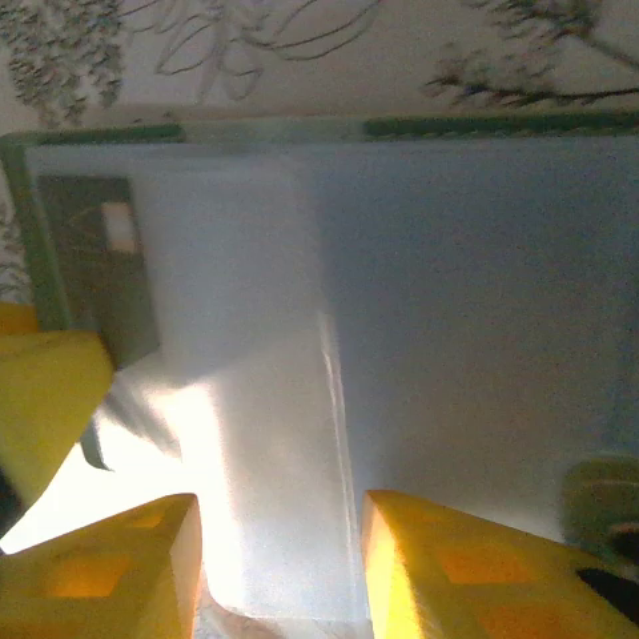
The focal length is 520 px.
If you were moving the grey credit card near x=100, y=266 instead, would you move it right or left, as the camera sees it, to put it dead centre? right
If the picture were rotated 270 degrees clockwise, would the grey credit card near x=100, y=266 appear above or below the white credit card near x=246, y=401? below
